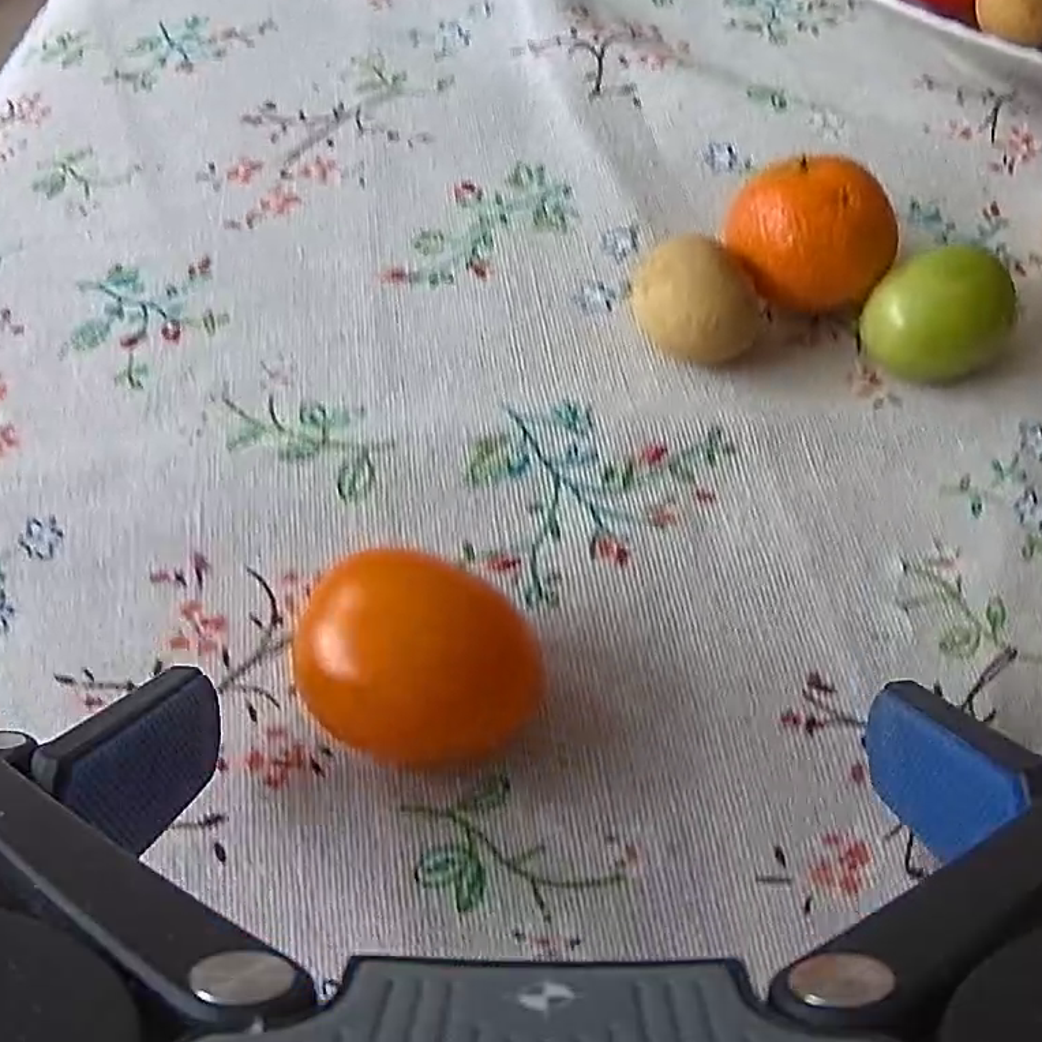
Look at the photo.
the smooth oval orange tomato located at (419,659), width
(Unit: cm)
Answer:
3.9
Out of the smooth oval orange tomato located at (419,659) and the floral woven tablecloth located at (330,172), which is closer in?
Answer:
smooth oval orange tomato
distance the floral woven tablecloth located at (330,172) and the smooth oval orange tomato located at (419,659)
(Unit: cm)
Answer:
15.4
